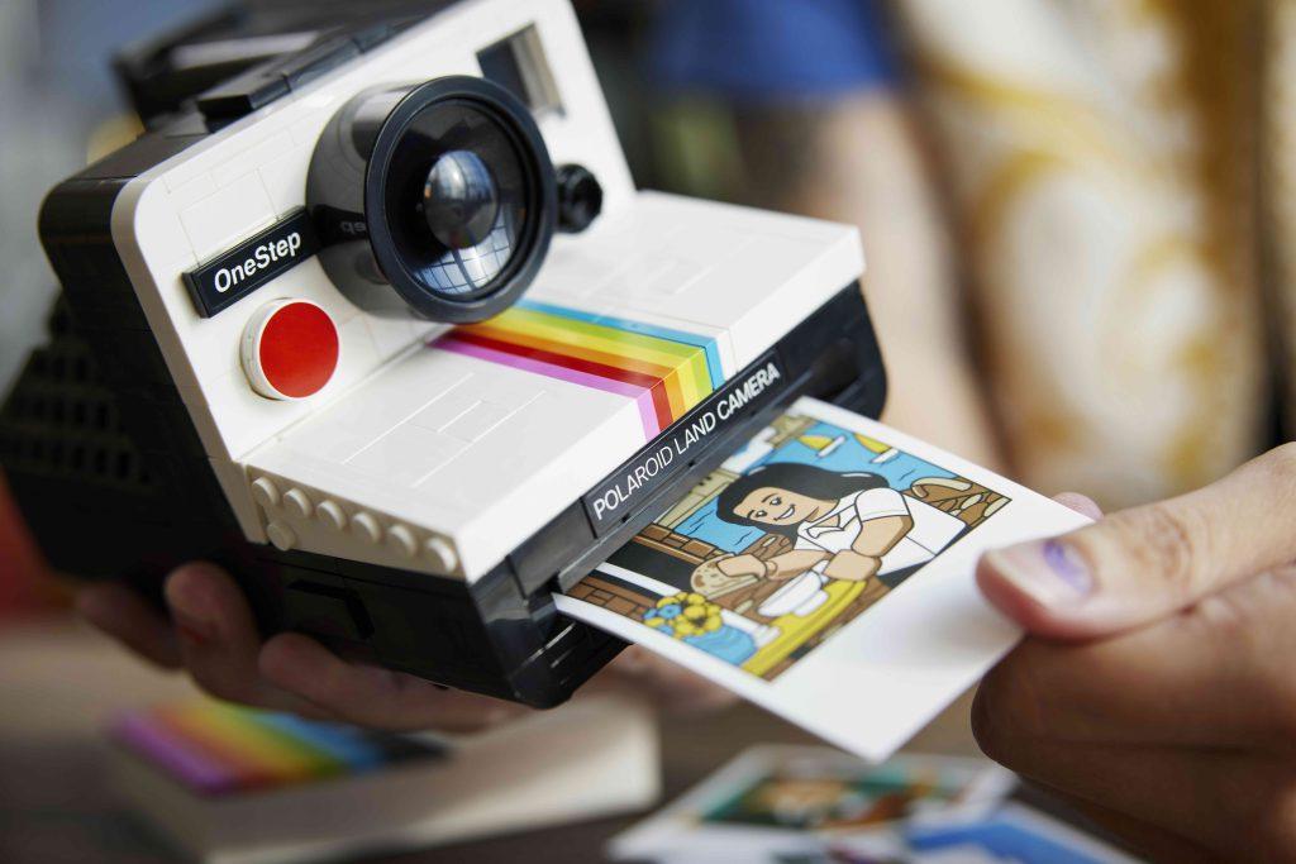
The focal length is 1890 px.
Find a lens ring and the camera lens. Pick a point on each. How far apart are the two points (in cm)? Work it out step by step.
Lens ring: pixel (520, 234), depth ~ 32.5 cm
Camera lens: pixel (434, 199), depth ~ 30.8 cm
Difference in the image plane ~ 1.3 cm
Depth difference = 32.5 - 30.8 = 1.7 cm
Straight-line distance = sqrt(difference in the image plane**2 + depth difference**2) = sqrt(1.3**2 + 1.7**2) = 2.1 cm
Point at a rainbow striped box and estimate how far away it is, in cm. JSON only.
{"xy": [258, 749], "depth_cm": 40.4}
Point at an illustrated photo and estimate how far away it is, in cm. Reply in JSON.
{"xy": [790, 542], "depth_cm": 30.0}
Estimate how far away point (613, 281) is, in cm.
32.9
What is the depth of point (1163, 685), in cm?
27.8
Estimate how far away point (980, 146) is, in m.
0.470
